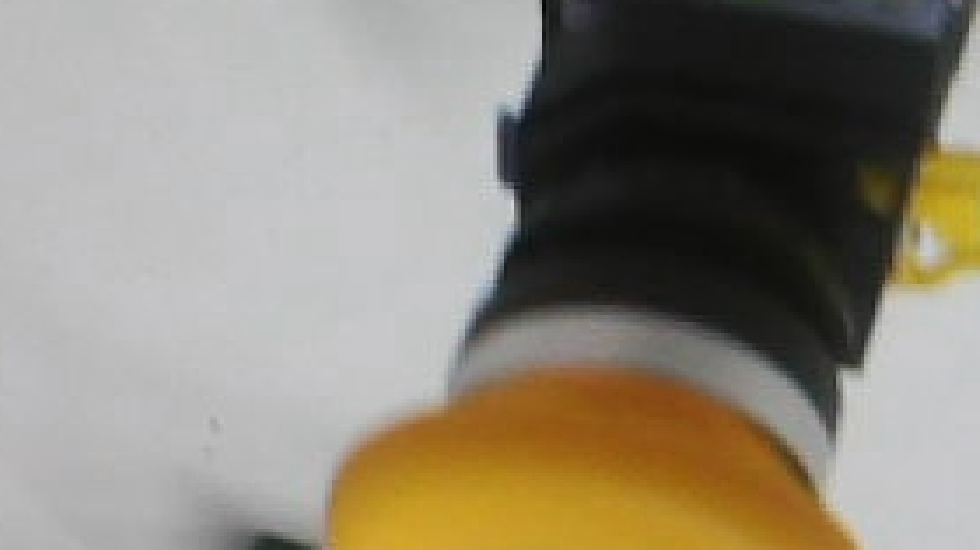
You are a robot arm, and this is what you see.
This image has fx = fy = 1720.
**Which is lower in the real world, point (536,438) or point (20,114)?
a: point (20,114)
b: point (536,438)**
a

